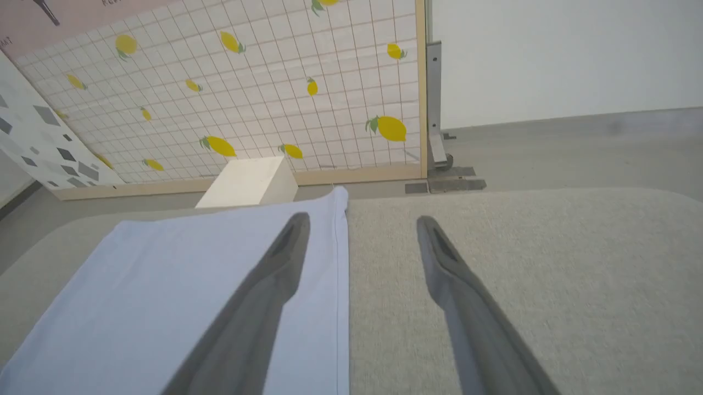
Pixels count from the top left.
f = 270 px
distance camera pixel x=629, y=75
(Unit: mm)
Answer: 751 mm from the camera.
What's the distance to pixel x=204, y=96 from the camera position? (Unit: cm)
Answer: The depth is 79.5 cm.
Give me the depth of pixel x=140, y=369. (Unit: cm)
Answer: Looks like 24.2 cm.
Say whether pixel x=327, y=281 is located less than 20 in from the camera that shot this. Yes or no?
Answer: yes
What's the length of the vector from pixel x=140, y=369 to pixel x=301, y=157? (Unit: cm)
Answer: They're about 72.5 cm apart.
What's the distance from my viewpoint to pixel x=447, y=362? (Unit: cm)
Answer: Around 20.5 cm.
